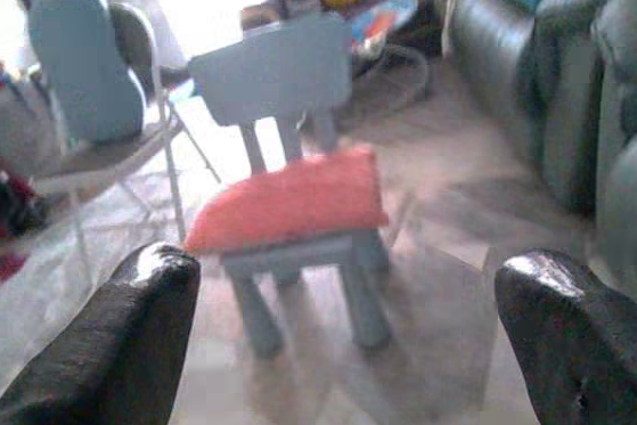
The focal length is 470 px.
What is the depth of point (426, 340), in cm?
99.4
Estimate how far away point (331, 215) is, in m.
0.882
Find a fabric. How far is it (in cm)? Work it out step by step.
Position in the image: (321, 195)
Endpoints: (198, 215), (379, 185)
Span in pixels = √((379 − 198)² + (215 − 185)²) = 183 px
True span ≈ 39.1 cm
Distance = focal length × true span / span in pixels = 470 × 39.1 / 183 = 100.4 cm
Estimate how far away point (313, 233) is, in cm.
89.2
